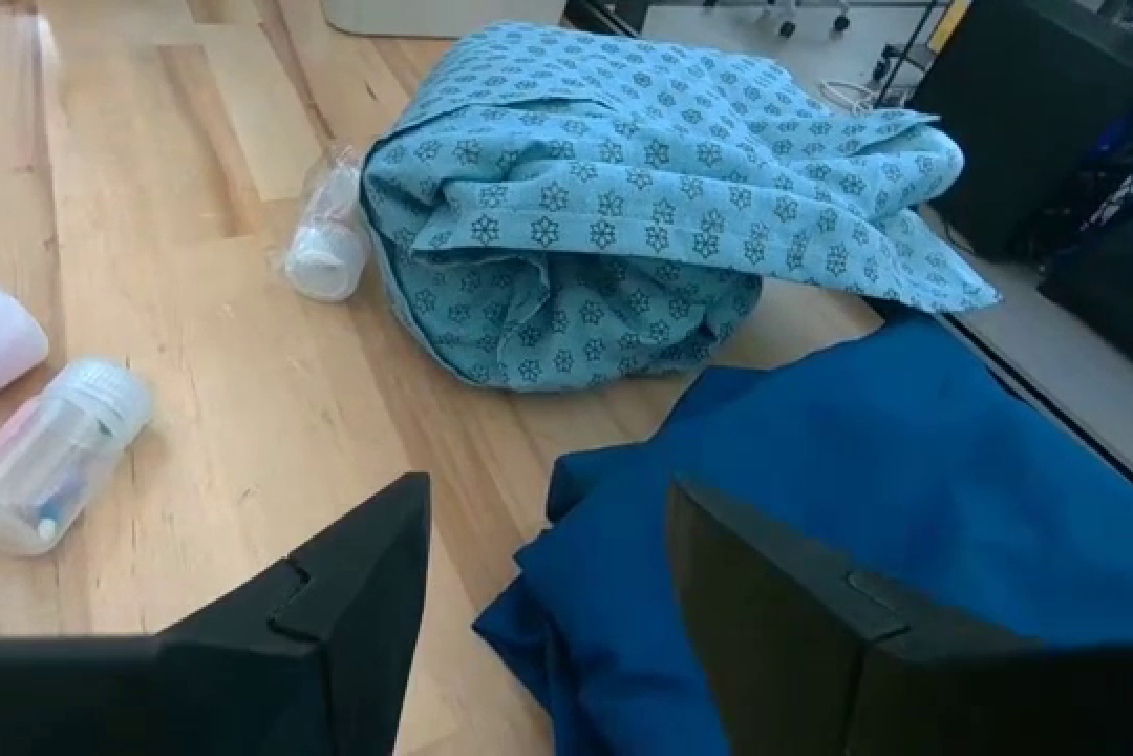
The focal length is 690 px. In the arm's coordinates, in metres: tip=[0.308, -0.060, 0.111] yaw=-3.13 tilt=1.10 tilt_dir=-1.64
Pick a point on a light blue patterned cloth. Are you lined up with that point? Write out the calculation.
Light blue patterned cloth: at (607, 175)
Spot straight below the gripper: (470, 724)
Gap right in the picture ~ 0.029 m
Gap up in the picture ~ 0.137 m
Picture right, in the arm's axes = (cos(yaw), sin(yaw)) = (cos(-3.13), sin(-3.13)) = (-1.000, -0.012)
Picture up, in the arm's axes = (-sin(yaw), cos(yaw)) = (0.012, -1.000)
Move = gap right * picture right + gap up * picture up = 0.029 * (-1.000, -0.012) + 0.137 * (0.012, -1.000) = (-0.027, -0.137) m
Target = tip + move = (0.308, -0.060) + (-0.027, -0.137) = (0.281, -0.197) m
Distance to move = sqrt((-0.027)**2 + (-0.137)**2) = 0.140 m
Lined up (within 0.02 m)? 0.140 >= 0.02, so no
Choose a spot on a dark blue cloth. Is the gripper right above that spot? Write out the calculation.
Dark blue cloth: at (875, 442)
Spot straight below the gripper: (470, 724)
Gap right in the picture ~ 0.126 m
Gap up in the picture ~ 0.076 m
Picture right, in the arm's axes = (cos(yaw), sin(yaw)) = (cos(-3.13), sin(-3.13)) = (-1.000, -0.012)
Picture up, in the arm's axes = (-sin(yaw), cos(yaw)) = (0.012, -1.000)
Move = gap right * picture right + gap up * picture up = 0.126 * (-1.000, -0.012) + 0.076 * (0.012, -1.000) = (-0.125, -0.078) m
Target = tip + move = (0.308, -0.060) + (-0.125, -0.078) = (0.183, -0.138) m
Distance to move = sqrt((-0.125)**2 + (-0.078)**2) = 0.147 m
Lined up (within 0.02 m)? 0.147 >= 0.02, so no
